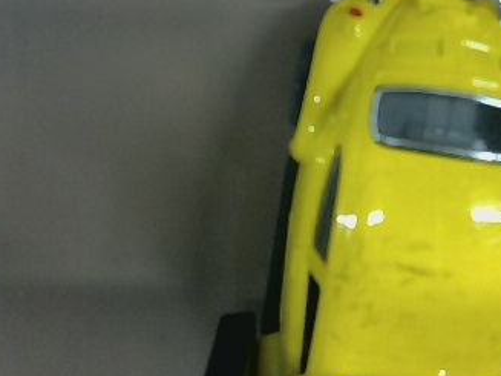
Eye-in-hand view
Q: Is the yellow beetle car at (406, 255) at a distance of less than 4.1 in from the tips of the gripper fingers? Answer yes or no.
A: Yes.
